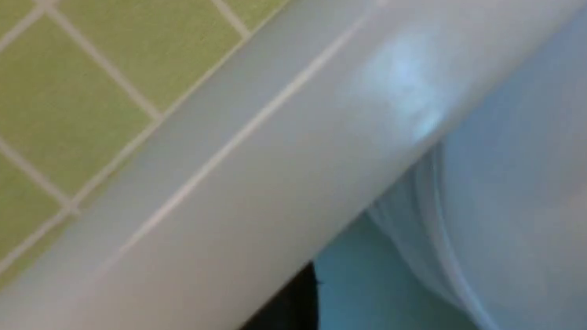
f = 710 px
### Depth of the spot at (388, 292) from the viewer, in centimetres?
around 24.9 centimetres

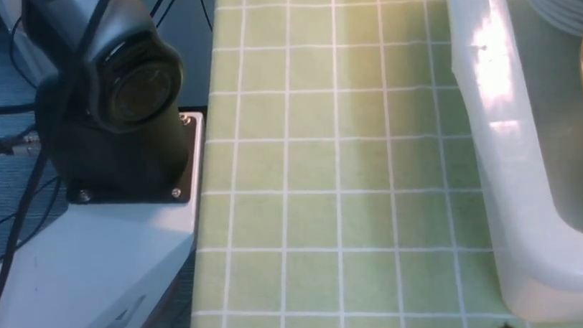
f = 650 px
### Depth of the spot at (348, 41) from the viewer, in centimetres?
around 54.1 centimetres

